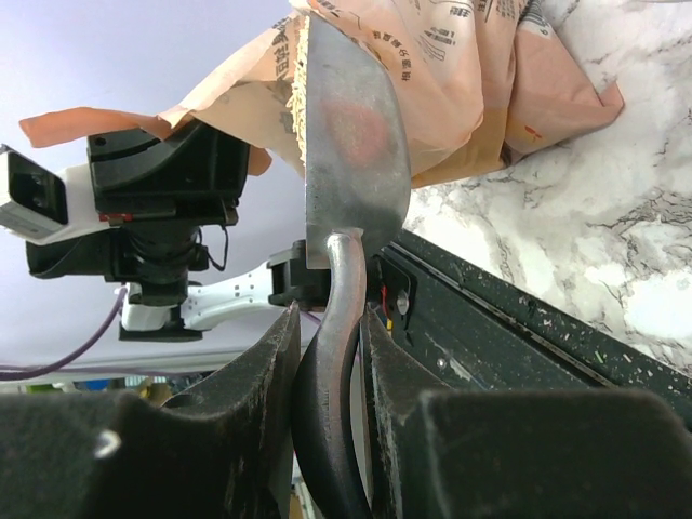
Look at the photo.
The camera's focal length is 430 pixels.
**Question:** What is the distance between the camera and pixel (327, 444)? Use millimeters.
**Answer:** The depth is 101 millimeters.

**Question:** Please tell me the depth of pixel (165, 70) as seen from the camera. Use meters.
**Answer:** 0.706 meters or so.

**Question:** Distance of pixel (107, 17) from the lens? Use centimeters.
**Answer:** About 66.4 centimeters.

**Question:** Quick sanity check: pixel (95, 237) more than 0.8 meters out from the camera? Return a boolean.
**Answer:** false

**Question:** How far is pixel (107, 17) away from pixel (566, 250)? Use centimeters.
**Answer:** ~75.4 centimeters

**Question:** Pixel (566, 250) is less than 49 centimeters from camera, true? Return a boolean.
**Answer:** true

